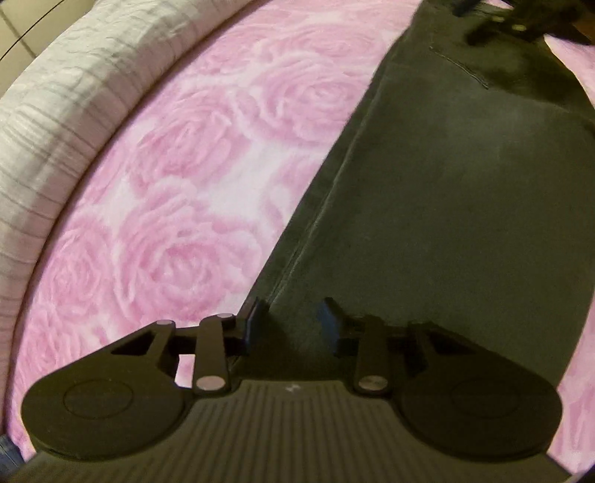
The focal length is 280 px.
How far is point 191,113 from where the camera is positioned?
23.0 cm

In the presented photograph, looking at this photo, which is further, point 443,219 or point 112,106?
point 112,106

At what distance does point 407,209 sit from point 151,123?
25.2 cm

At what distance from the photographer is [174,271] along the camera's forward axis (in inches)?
6.92

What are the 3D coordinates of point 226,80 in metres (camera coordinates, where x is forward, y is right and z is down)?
(0.242, -0.073, -0.167)

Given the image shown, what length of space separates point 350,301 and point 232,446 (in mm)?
109

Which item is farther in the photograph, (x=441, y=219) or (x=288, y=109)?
(x=288, y=109)

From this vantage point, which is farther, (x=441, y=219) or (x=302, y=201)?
(x=302, y=201)

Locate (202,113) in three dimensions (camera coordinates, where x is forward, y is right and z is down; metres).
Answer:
(0.228, -0.090, -0.121)

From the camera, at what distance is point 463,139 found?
16.5 centimetres

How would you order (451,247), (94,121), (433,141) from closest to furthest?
(451,247), (433,141), (94,121)

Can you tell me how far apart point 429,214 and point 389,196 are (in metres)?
0.03

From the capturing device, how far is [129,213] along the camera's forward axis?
0.20m

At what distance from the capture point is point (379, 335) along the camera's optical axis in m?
0.09

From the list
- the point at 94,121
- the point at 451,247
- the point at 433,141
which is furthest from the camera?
the point at 94,121

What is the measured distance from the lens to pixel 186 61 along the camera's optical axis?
0.884ft

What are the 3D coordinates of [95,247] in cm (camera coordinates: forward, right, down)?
(19.3, -17.8, 0.5)

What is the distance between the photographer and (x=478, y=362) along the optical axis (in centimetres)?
6.1

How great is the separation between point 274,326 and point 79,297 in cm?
17.9

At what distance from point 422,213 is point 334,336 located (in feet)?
0.31

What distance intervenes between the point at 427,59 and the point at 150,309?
0.32m

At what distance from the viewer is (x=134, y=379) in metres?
0.06

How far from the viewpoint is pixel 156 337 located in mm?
81
